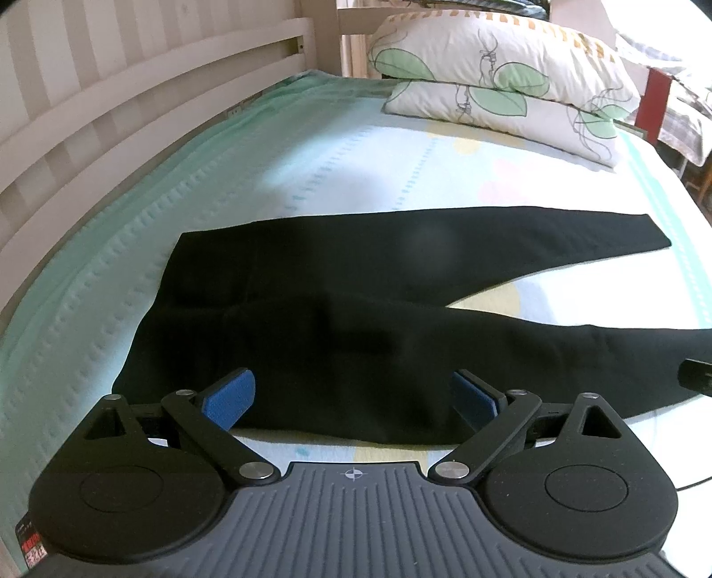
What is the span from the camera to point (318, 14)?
2.931 feet

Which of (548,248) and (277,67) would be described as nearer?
(548,248)

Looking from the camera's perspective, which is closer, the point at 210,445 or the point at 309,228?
the point at 210,445

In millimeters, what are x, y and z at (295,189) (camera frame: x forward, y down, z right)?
(521, -173, -102)

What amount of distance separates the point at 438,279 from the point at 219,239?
299 millimetres

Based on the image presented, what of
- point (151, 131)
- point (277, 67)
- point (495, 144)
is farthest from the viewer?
point (277, 67)

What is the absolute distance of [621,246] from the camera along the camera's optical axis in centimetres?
40.5

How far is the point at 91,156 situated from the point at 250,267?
1.419ft

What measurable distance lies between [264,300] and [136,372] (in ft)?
0.57

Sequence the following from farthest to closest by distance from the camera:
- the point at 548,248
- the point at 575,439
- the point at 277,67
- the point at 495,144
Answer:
the point at 277,67 → the point at 495,144 → the point at 548,248 → the point at 575,439

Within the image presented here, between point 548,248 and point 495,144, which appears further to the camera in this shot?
point 495,144

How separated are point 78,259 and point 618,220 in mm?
959

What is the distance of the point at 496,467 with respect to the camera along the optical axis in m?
0.06

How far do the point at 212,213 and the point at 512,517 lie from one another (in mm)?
549

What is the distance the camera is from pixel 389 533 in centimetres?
4.4

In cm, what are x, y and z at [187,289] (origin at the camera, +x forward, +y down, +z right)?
(37.5, -0.6, -21.2)

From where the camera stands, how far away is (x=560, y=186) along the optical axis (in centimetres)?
52.1

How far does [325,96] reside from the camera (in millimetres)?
885

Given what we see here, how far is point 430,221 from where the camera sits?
1.450ft

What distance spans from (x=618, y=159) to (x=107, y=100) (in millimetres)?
1113

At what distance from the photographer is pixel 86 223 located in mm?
471

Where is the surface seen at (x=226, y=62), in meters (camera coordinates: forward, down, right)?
(0.685, -0.631, -0.356)

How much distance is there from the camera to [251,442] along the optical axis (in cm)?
26.5
